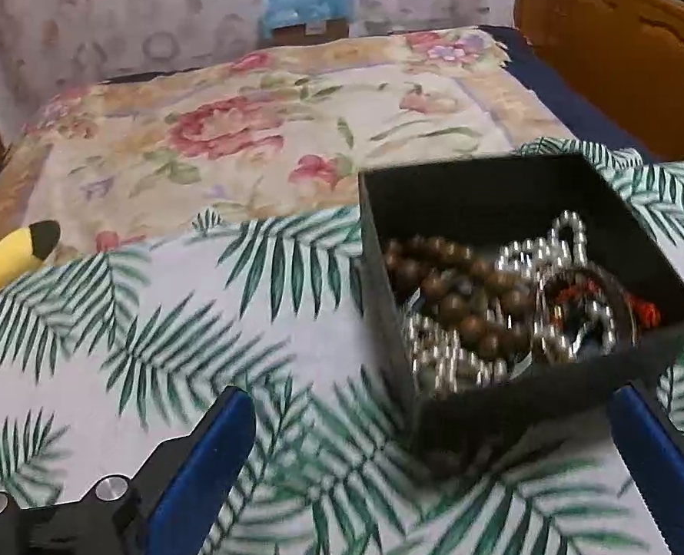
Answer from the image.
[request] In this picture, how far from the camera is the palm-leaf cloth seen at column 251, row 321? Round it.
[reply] Approximately 0.25 meters.
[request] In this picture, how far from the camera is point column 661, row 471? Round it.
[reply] Approximately 0.07 meters.
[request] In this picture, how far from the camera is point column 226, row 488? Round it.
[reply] Approximately 0.10 meters.
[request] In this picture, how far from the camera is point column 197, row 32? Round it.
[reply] Approximately 1.74 meters.
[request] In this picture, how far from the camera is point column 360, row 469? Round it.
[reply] Approximately 0.19 meters.
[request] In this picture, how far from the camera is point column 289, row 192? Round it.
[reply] Approximately 0.78 meters.
